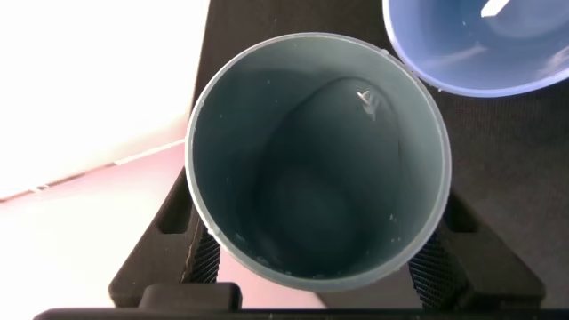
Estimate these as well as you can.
(1) Roughly how much farther back than the point at [192, 68] is the point at [175, 145]?
Solution: 8.6 centimeters
(2) Would you say the point at [199, 20] or the point at [330, 31] is farther from the camera?
Solution: the point at [199, 20]
(3) Is the point at [537, 196] more than 50 centimeters from where the picture was taken?
Solution: nope
(4) Say which is nearer to the lens: the point at [165, 29] or the point at [278, 17].
Solution: the point at [278, 17]
